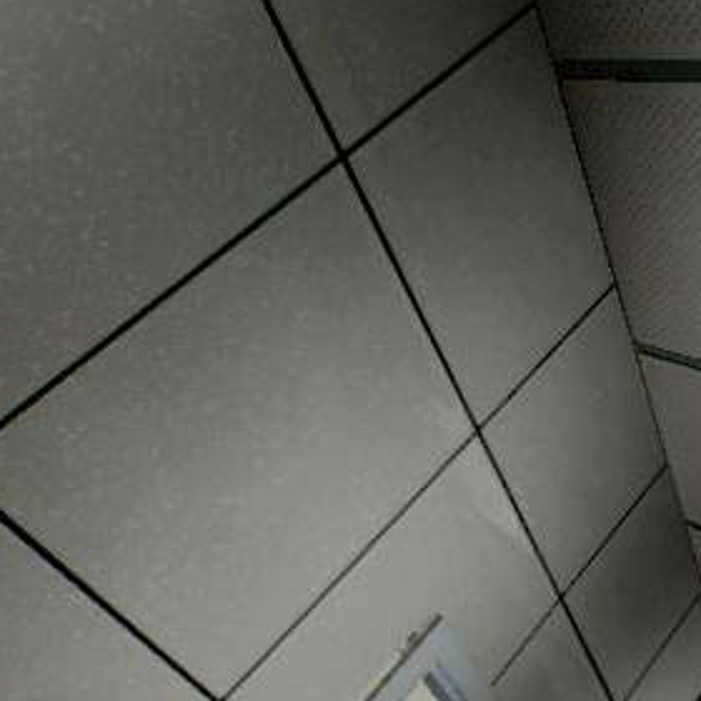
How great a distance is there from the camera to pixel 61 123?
149 centimetres

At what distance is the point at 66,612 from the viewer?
1714 mm

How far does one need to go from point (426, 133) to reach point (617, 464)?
59.1 inches

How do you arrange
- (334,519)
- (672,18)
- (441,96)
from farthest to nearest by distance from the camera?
(334,519)
(441,96)
(672,18)

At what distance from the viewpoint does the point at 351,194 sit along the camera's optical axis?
1.87m

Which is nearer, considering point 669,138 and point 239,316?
point 239,316

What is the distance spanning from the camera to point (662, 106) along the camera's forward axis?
6.32 ft

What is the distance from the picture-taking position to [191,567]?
6.11ft

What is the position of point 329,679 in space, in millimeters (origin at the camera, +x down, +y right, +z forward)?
(921, -50, 2212)

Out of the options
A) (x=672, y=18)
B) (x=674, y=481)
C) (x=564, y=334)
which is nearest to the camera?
(x=672, y=18)

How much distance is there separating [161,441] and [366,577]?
769 millimetres

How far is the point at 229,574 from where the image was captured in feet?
6.33

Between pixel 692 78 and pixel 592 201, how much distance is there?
575mm

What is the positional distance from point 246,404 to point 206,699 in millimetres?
755

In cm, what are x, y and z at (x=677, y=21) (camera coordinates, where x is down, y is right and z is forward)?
(-73, 73, 175)

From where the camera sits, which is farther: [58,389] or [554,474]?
[554,474]

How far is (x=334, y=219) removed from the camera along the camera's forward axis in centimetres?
186

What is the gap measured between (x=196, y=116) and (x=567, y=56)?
101cm

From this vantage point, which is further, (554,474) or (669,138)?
(554,474)

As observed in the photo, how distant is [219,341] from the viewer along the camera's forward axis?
5.80 ft

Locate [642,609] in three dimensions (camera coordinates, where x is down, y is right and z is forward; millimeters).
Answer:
(1100, 1240, 3212)

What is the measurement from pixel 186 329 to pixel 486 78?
3.22ft

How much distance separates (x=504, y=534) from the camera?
2522mm
